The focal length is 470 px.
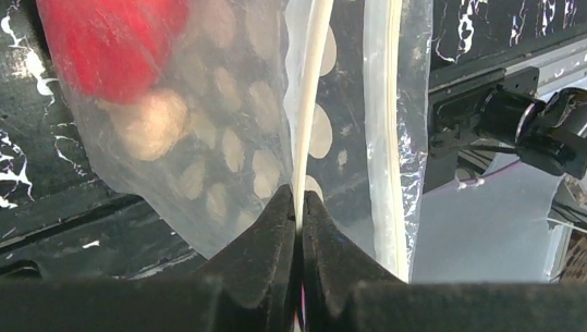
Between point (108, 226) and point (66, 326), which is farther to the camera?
point (108, 226)

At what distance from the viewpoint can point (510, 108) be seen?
0.53 metres

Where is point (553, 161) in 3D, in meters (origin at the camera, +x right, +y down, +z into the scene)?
(0.265, -0.004, 0.470)

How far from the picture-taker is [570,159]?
0.46 metres

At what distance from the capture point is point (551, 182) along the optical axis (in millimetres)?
778

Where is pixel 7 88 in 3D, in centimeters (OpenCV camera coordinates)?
(-17.4, -4.7, 28.5)

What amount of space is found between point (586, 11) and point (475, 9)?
0.26 metres

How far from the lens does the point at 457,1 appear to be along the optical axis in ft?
1.57

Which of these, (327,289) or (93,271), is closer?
(327,289)

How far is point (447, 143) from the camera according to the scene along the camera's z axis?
54.9cm

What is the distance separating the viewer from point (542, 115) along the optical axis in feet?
1.62

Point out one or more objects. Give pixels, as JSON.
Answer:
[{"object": "pale zipper strip", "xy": [314, 53]}]

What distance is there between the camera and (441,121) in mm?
526

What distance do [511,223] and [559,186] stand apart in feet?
0.44

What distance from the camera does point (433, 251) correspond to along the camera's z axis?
2.117 feet

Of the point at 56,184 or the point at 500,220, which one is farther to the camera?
the point at 500,220

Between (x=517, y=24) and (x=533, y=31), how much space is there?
0.04 metres
